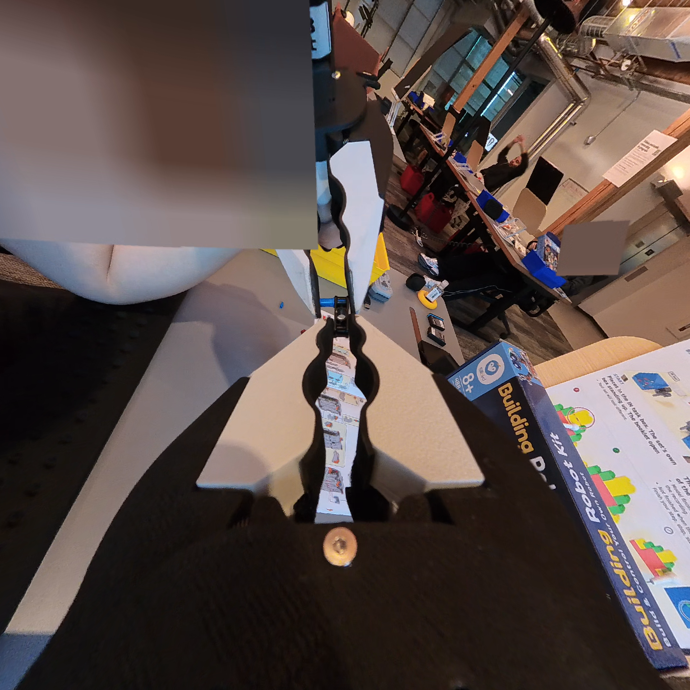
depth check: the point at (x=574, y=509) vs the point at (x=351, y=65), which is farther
The point at (x=351, y=65) lies farther out.

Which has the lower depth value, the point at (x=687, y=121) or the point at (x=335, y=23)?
It looks like the point at (x=335, y=23) is nearer.

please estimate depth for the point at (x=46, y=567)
The depth is 0.23 meters.

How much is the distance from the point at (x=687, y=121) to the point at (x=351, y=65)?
~2.79 meters

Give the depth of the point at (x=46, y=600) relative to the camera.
The point at (x=46, y=600) sits about 0.22 meters away.

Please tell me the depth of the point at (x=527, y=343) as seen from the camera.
The camera is 3.42 meters from the point at (x=527, y=343).

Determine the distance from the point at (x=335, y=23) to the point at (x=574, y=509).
Somewhere around 3.01 meters.

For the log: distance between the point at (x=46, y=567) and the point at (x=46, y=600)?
Just about 0.02 meters.

